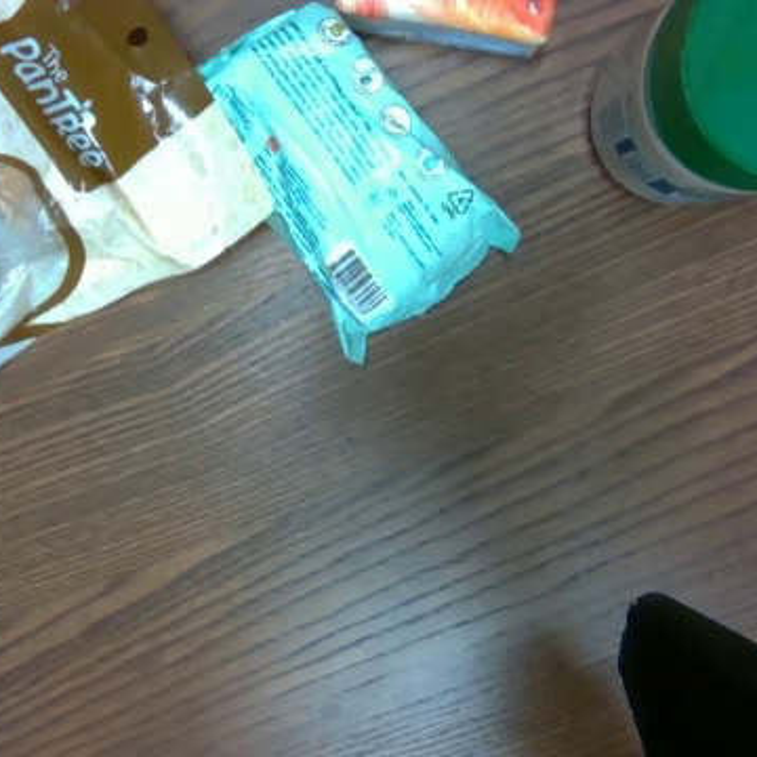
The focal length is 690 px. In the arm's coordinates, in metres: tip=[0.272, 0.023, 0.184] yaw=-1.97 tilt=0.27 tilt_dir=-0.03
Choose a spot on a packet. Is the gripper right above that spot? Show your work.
Packet: at (392, 223)
Spot straight below the gripper: (348, 377)
Offset right in the picture ≈ 0.016 m
Offset up in the picture ≈ 0.061 m
Picture right, in the arm's axes = (cos(yaw), sin(yaw)) = (cos(-1.97), sin(-1.97)) = (-0.389, -0.921)
Picture up, in the arm's axes = (-sin(yaw), cos(yaw)) = (0.921, -0.389)
Move = offset right × picture right + offset up × picture up = 0.016 × (-0.389, -0.921) + 0.061 × (0.921, -0.389) = (0.050, -0.038) m
Target = tip + move = (0.272, 0.023) + (0.050, -0.038) = (0.322, -0.015) m
Length of the move = √(0.050² + (-0.038)²) = 0.063 m
Lined up (within 0.02 m)? 0.063 ≥ 0.02, so no
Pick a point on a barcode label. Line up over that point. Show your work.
Barcode label: at (354, 280)
Spot straight below the gripper: (348, 377)
Offset right in the picture ≈ 0.003 m
Offset up in the picture ≈ 0.040 m
Picture right, in the arm's axes = (cos(yaw), sin(yaw)) = (cos(-1.97), sin(-1.97)) = (-0.389, -0.921)
Picture up, in the arm's axes = (-sin(yaw), cos(yaw)) = (0.921, -0.389)
Move = offset right × picture right + offset up × picture up = 0.003 × (-0.389, -0.921) + 0.040 × (0.921, -0.389) = (0.036, -0.018) m
Target = tip + move = (0.272, 0.023) + (0.036, -0.018) = (0.308, 0.005) m
Length of the move = √(0.036² + (-0.018)²) = 0.040 m
Lined up already (within 0.02 m)? 0.040 ≥ 0.02, so no
